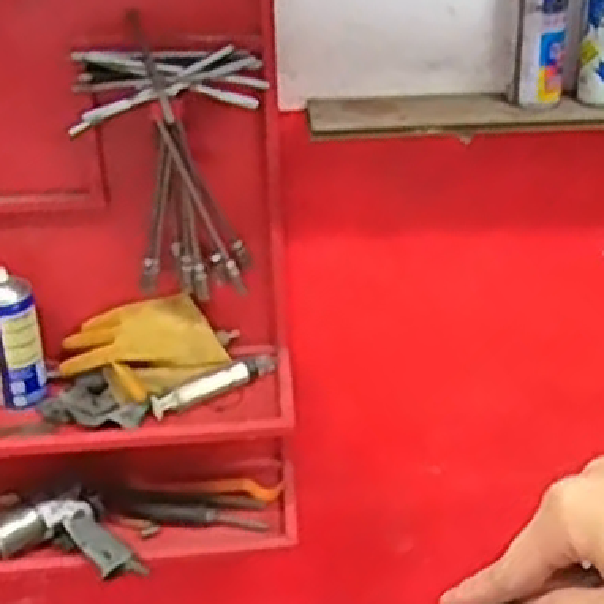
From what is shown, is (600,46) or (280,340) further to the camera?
(280,340)

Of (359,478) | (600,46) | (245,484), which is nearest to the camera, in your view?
(600,46)

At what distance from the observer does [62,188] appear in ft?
4.23

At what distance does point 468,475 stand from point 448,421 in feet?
0.39

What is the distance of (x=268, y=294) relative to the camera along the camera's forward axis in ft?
4.51

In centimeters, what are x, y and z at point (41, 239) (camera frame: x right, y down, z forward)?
(-33.3, -8.1, 141.5)

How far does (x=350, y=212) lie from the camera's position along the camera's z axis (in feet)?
4.55

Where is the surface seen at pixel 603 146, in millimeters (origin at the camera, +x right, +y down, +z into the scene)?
(367, -189, 1272)

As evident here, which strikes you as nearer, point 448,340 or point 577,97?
point 577,97

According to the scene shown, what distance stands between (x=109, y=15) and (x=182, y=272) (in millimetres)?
317

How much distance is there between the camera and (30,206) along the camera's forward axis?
1303mm

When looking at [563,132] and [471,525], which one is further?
[471,525]

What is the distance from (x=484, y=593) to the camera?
0.44m

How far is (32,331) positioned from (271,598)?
622 mm

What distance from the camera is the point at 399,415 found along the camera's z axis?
5.230 ft

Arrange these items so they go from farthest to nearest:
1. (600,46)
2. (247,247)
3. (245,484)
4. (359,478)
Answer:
(359,478), (245,484), (247,247), (600,46)

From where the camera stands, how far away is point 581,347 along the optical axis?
1.51 m

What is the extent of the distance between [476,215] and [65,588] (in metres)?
0.84

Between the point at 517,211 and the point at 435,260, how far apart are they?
139mm

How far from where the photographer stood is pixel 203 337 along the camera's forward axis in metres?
1.36

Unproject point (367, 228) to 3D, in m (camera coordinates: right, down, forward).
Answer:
(0.086, -0.097, 1.406)

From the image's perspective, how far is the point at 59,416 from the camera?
1.32 meters

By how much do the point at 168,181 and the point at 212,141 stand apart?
2.91 inches
